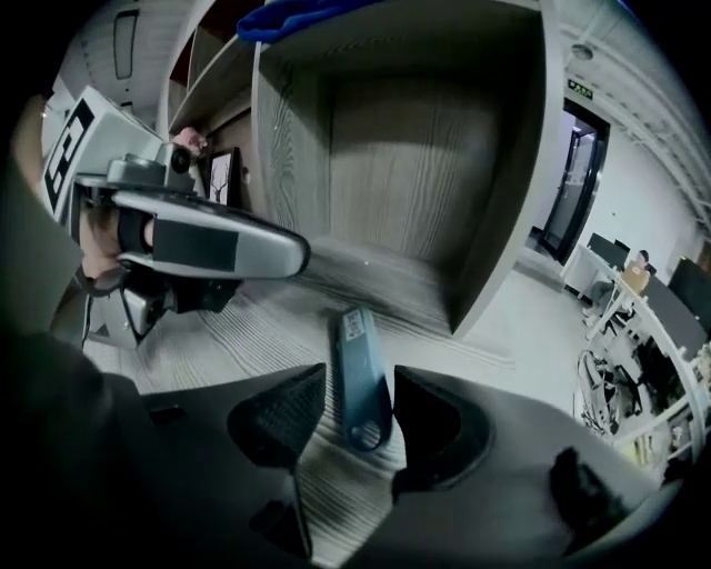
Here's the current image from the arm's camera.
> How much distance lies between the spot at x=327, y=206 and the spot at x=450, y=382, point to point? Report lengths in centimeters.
30.4 centimeters
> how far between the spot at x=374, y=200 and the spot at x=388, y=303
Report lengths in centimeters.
16.7 centimeters
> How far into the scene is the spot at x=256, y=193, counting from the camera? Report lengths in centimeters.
37.6 centimeters
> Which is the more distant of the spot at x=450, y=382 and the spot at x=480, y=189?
The spot at x=480, y=189
